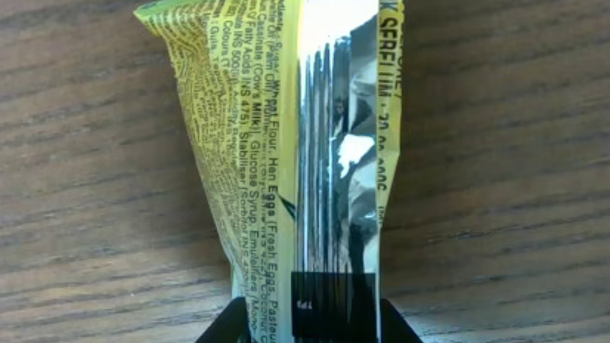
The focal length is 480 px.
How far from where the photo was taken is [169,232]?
0.12m

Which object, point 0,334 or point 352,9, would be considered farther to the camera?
point 0,334

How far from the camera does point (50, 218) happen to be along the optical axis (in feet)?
0.39

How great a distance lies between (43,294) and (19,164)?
0.03 metres

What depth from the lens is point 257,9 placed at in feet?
0.27

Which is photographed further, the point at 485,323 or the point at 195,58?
the point at 485,323

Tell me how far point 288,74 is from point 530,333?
8.1 centimetres

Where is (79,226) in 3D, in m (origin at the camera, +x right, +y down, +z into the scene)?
(-0.056, 0.014, 0.119)

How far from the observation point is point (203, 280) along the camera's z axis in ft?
0.38

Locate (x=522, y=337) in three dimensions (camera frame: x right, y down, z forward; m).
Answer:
(0.049, 0.038, 0.109)

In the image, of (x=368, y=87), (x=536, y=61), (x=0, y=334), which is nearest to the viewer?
(x=368, y=87)

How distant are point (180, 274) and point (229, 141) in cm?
4.8

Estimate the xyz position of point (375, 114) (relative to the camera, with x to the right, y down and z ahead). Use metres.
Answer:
(0.011, -0.009, 0.075)

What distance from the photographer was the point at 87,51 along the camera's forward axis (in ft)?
0.36

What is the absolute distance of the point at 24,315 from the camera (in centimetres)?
12.4

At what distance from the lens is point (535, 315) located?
10.8 centimetres

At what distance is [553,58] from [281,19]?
2.34 inches

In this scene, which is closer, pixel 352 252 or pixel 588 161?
pixel 352 252

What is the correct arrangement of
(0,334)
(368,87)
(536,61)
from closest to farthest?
(368,87) < (536,61) < (0,334)

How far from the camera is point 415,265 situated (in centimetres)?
11.0

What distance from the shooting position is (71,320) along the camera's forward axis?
0.12m

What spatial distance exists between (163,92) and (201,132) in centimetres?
2.6

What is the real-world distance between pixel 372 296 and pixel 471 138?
46mm
